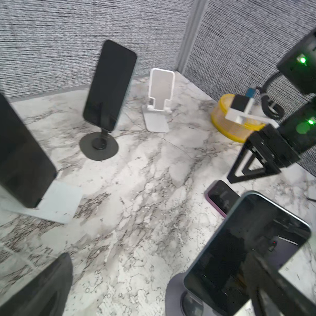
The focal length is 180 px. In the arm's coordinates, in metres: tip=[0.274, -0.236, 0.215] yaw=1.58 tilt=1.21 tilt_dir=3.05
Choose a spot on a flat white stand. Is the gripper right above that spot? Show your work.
Flat white stand: at (61, 202)
Spot straight below the gripper: (117, 307)
Offset right in the image ≈ -0.113 m
Offset up in the image ≈ 0.130 m
Image right, in the arm's axes = (cos(yaw), sin(yaw)) = (cos(1.58), sin(1.58)) = (-0.009, 1.000)
Image up, in the arm's axes = (-sin(yaw), cos(yaw)) = (-1.000, -0.009)
Move = offset right · image right + offset up · image up = -0.113 · (-0.009, 1.000) + 0.130 · (-1.000, -0.009) = (-0.129, -0.114) m
Target = tip + move = (0.274, -0.236) + (-0.129, -0.114) = (0.145, -0.350) m
Distance to move = √((-0.129)² + (-0.114)²) = 0.172 m
Lined up (within 0.02 m)? 0.172 ≥ 0.02, so no
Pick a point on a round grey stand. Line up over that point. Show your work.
Round grey stand: at (176, 296)
Spot straight below the gripper: (117, 307)
Offset right in the image ≈ 0.087 m
Offset up in the image ≈ 0.013 m
Image right, in the arm's axes = (cos(yaw), sin(yaw)) = (cos(1.58), sin(1.58)) = (-0.009, 1.000)
Image up, in the arm's axes = (-sin(yaw), cos(yaw)) = (-1.000, -0.009)
Move = offset right · image right + offset up · image up = 0.087 · (-0.009, 1.000) + 0.013 · (-1.000, -0.009) = (-0.014, 0.087) m
Target = tip + move = (0.274, -0.236) + (-0.014, 0.087) = (0.260, -0.149) m
Distance to move = √((-0.014)² + 0.087²) = 0.088 m
Lined up before moving (within 0.02 m)? 0.088 ≥ 0.02, so no
